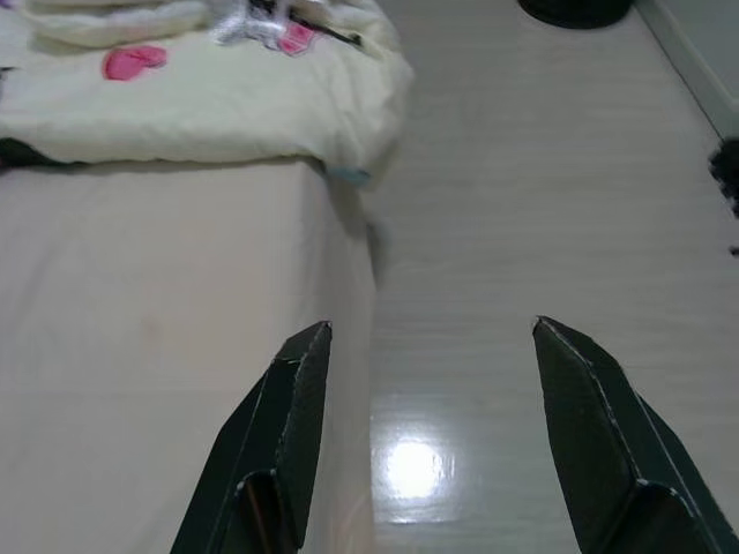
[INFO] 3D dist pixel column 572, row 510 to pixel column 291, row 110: 0.511 metres
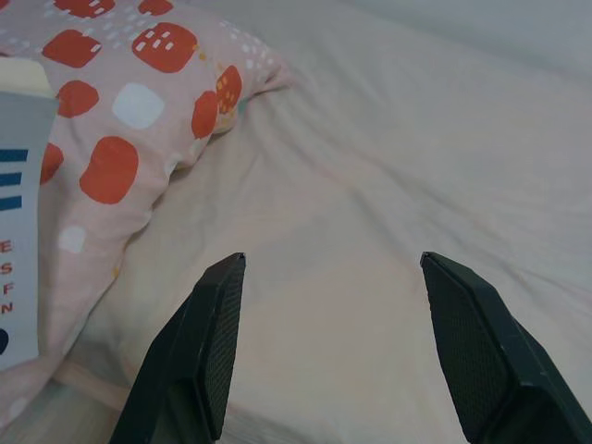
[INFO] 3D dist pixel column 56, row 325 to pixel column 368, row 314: 0.302 metres
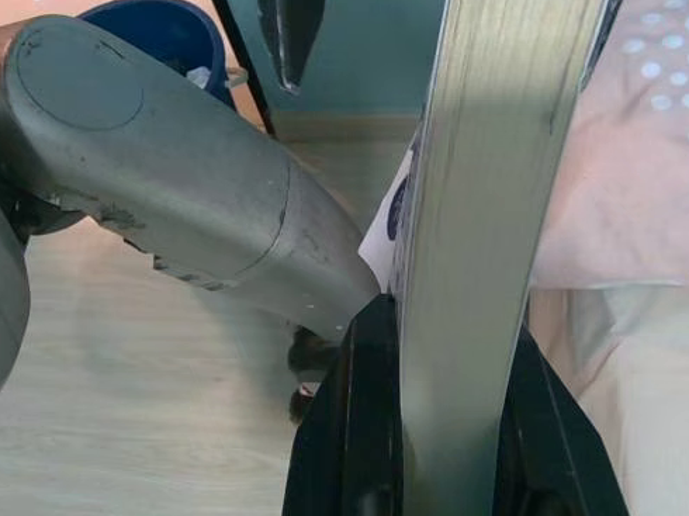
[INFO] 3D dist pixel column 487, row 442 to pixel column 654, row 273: 0.372 metres
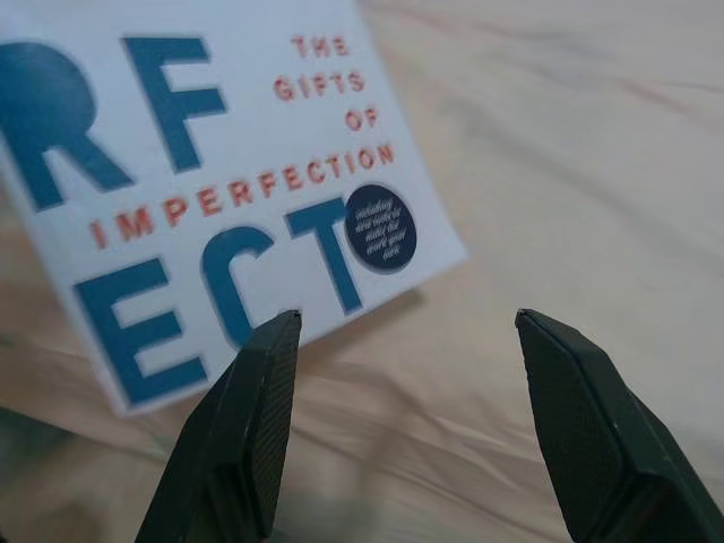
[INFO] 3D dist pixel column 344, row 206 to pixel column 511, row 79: 0.214 metres
